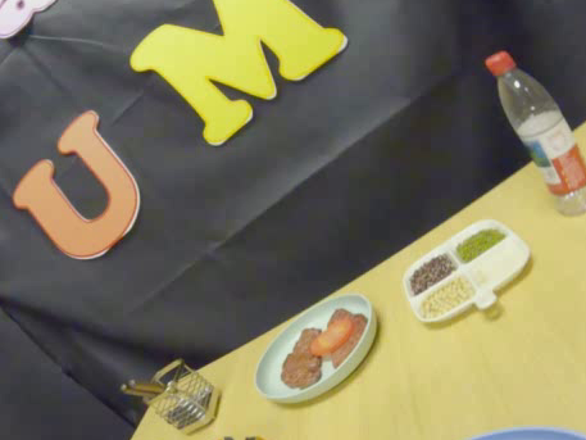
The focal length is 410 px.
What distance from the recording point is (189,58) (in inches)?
29.79

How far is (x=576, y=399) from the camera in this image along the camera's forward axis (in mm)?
240

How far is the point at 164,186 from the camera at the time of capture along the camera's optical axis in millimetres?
830

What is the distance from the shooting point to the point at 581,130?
22.72 inches

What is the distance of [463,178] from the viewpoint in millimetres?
781

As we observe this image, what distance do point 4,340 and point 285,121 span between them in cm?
89.3

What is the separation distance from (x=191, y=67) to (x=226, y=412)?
73.4 centimetres

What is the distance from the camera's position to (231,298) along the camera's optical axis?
0.878m

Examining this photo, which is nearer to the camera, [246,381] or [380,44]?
[246,381]

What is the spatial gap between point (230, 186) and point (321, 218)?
0.642ft

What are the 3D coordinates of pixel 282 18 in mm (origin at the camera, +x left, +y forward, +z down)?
(11, 727, -460)

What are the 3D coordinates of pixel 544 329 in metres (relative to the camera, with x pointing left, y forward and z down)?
(-0.251, 0.338, 0.114)

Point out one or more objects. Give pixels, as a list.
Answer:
- water bottle [546, 135]
- small wire basket [184, 395]

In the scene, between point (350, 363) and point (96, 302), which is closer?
point (350, 363)

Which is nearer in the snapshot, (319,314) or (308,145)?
(319,314)

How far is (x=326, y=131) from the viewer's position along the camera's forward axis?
2.561ft

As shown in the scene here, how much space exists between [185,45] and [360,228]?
0.556 meters

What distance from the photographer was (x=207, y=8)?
2.374ft
